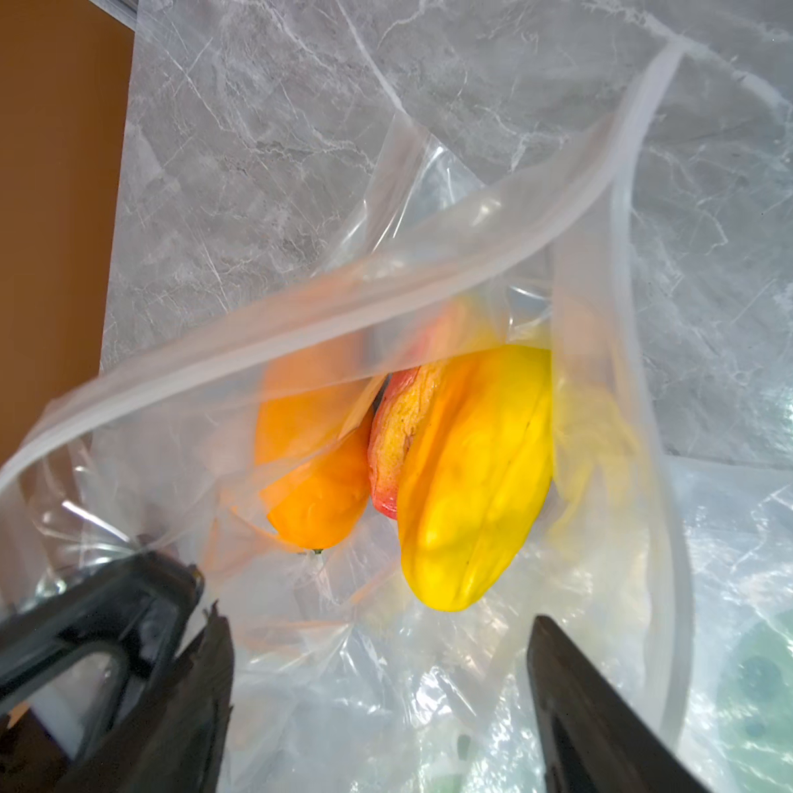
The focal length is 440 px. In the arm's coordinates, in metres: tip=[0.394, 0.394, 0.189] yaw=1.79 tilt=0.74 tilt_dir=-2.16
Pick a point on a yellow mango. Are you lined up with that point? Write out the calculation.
Yellow mango: pixel (475, 474)
Where the gripper would land, going straight down: (516, 535)
Offset right in the image ~ -0.011 m
Offset up in the image ~ 0.023 m
Image right, in the arm's axes = (cos(yaw), sin(yaw)) = (cos(1.79), sin(1.79)) = (-0.217, 0.976)
Image up, in the arm's axes = (-sin(yaw), cos(yaw)) = (-0.976, -0.217)
Move = offset right * image right + offset up * image up = -0.011 * (-0.217, 0.976) + 0.023 * (-0.976, -0.217) = (-0.020, -0.016) m
Target = tip + move = (0.394, 0.394) + (-0.020, -0.016) = (0.374, 0.378) m
Distance to move = sqrt((-0.020)**2 + (-0.016)**2) = 0.026 m
Lined up (within 0.02 m)? 0.026 >= 0.02, so no
